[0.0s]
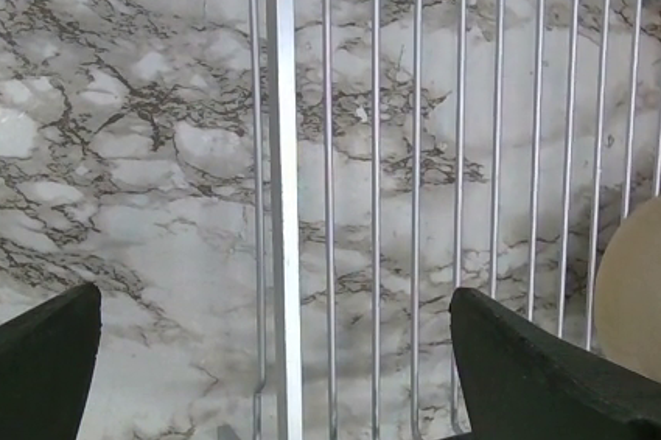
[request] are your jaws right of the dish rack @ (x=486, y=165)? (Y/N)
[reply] N
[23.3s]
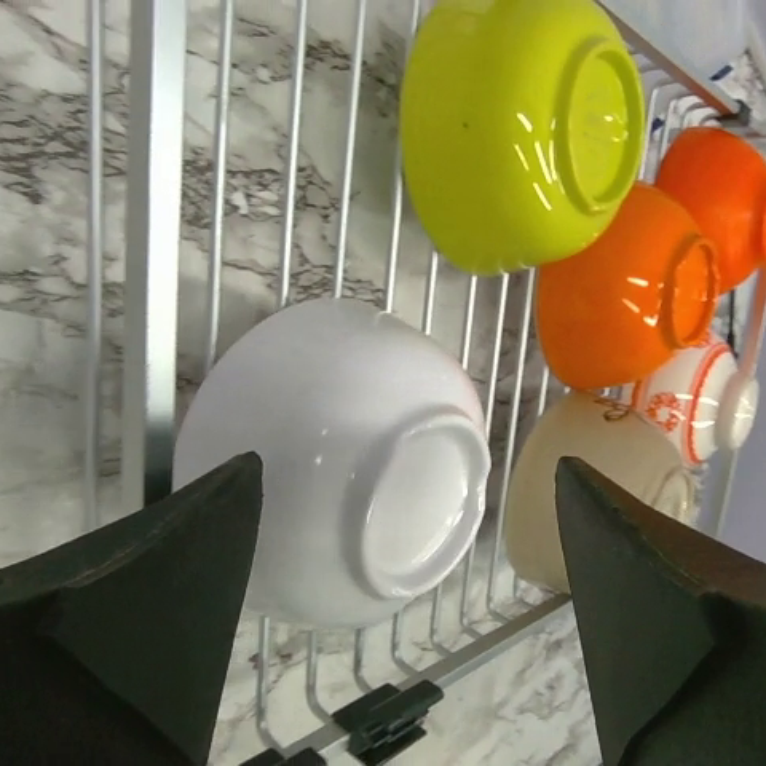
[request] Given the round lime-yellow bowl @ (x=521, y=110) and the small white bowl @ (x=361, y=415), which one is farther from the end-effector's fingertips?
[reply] round lime-yellow bowl
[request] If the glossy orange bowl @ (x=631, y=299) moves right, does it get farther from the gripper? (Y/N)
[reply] Y
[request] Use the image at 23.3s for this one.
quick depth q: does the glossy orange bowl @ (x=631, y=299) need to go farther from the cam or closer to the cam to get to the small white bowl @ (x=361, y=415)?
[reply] closer
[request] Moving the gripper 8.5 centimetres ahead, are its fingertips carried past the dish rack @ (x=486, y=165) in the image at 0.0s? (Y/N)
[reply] N
